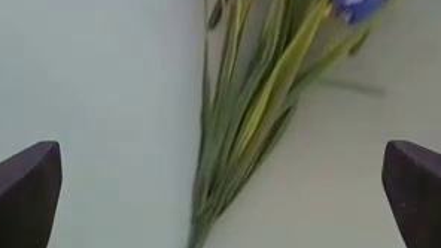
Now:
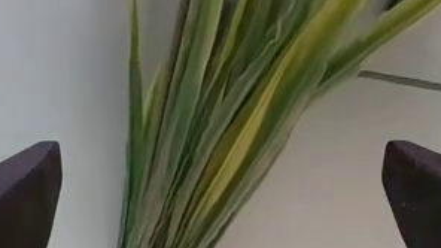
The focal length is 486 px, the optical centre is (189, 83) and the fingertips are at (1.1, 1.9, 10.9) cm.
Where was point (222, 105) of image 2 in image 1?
[244, 93]
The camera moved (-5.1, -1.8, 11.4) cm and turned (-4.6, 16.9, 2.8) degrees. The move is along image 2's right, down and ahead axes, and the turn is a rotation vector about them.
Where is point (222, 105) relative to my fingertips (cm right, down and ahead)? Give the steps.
Same point in image 1: (244, 93)
Lens distortion: small
Without the rotation = (244, 93) rotated by (4.6, -16.9, -2.8) degrees = (99, 54)
Parallax in x = 99 − 222 = -123 px
Pixels from centre = 99 − 189 = -90 px
Depth = (focal length × move right − pixels from centre × move ahead) / parallax = (486 × (-5.1) − (-90) × 11.4) / (-123) = (-2478.6 − (-1026)) / (-123) = -1452.6 / (-123) = 11.8 cm
Right of the camera = (x − centre x) × depth / focal length = (222 − 189) × 11.8 / 486 = 0.8 cm
Down from the camera = (y − centre y) × depth / focal length = (105 − 83) × 11.8 / 486 = 0.5 cm
From the fingertips = (right, down, depth) − fingertips = (0.8, 0.5, 11.8) − (1.1, 1.9, 10.9) = (-0.3, -1.4, 0.9) cm
If I closed now, would that point be between the fingertips? maybe
